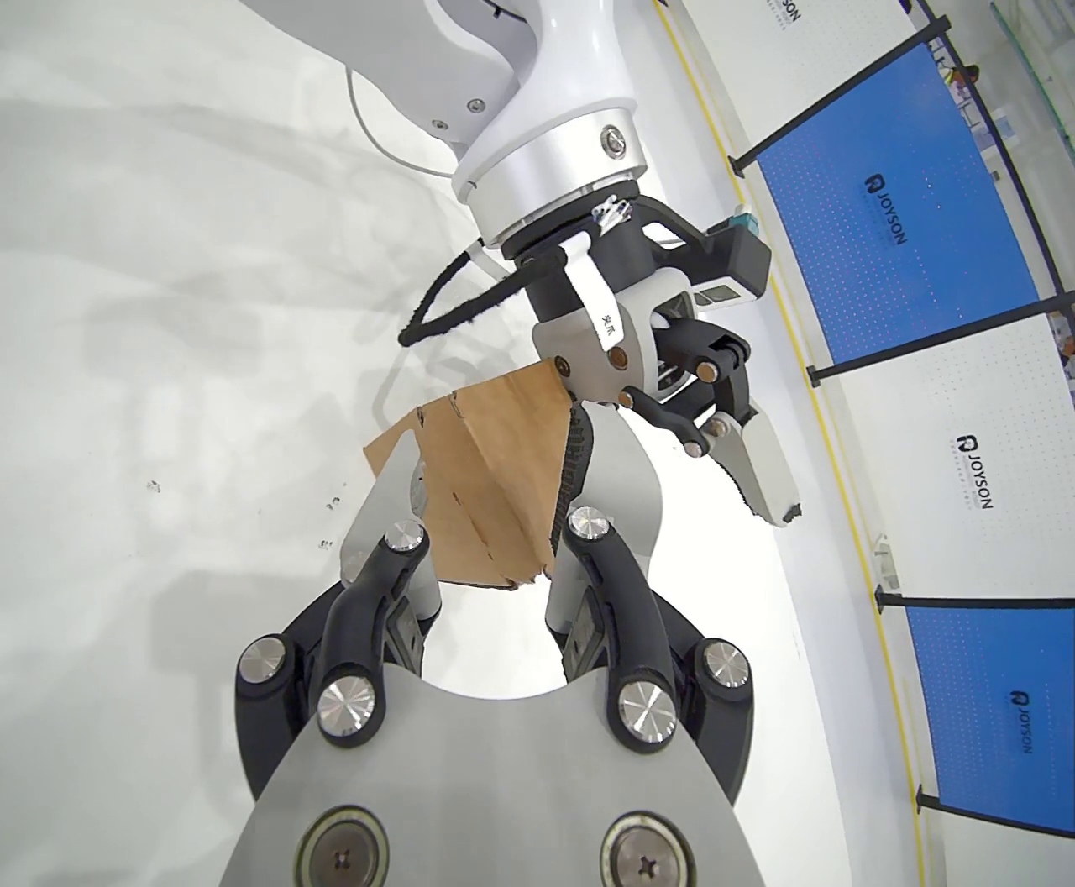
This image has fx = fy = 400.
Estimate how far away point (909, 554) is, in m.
2.139
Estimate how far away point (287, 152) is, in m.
0.230
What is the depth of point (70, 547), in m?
0.147
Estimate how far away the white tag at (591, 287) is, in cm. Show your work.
True span ≈ 4.4 cm
Edges: (570, 238), (615, 343)
Span in pixels = √((615 - 570)² + (343 - 238)²) = 114 px
Depth = focal length · true span / span in pixels = 400 · 4.4 / 114 = 15.4 cm
